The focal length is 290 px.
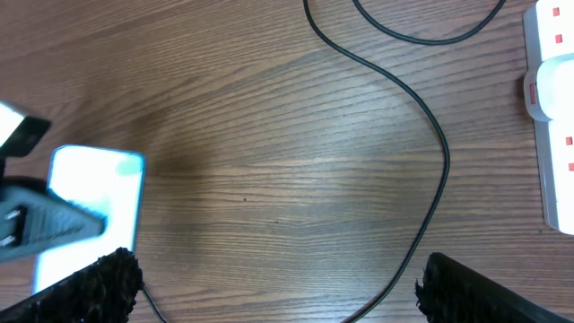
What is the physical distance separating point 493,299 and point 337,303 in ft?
1.018

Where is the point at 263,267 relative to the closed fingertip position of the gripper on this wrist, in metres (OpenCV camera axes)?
(-0.026, 0.102, 0.273)

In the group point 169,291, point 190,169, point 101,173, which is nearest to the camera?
point 101,173

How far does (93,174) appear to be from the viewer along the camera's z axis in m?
0.264

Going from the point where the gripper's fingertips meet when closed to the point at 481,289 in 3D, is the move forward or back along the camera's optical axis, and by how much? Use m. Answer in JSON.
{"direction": "back", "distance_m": 0.025}

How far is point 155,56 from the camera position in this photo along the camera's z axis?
38.8cm

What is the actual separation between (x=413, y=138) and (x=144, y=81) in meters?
0.350

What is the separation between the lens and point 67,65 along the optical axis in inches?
17.14

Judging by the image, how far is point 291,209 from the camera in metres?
0.349

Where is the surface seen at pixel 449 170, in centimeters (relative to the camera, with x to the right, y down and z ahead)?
(16.9, 1.1, 29.6)

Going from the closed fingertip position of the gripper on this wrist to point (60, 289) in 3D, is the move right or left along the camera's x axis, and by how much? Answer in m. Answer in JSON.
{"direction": "left", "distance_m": 0.050}

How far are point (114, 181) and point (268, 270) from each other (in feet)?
0.679

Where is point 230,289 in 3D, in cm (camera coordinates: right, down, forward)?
(-7.0, 17.2, 38.4)

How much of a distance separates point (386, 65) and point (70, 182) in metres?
0.329

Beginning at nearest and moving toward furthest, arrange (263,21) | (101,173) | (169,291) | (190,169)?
(101,173)
(263,21)
(190,169)
(169,291)

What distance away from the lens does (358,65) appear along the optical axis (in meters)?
0.313

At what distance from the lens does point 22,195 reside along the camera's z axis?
0.229m

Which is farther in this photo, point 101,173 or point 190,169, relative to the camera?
point 190,169

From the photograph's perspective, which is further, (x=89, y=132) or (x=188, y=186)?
(x=89, y=132)

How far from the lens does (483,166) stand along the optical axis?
286 millimetres

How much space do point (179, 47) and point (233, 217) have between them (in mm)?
232

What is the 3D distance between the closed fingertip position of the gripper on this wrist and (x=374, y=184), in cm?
24.5

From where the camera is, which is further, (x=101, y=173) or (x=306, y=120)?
(x=306, y=120)

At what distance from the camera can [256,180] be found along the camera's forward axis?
0.360 metres

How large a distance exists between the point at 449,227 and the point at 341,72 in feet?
0.656

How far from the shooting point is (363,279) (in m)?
0.331

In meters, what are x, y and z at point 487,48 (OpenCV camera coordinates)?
(0.196, -0.107, 0.277)
